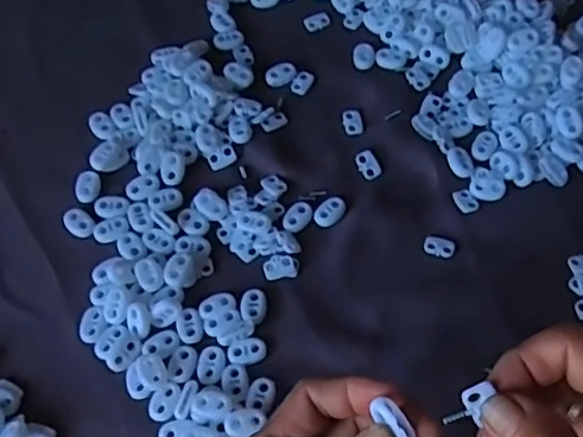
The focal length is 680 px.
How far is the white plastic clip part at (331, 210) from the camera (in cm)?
43.0
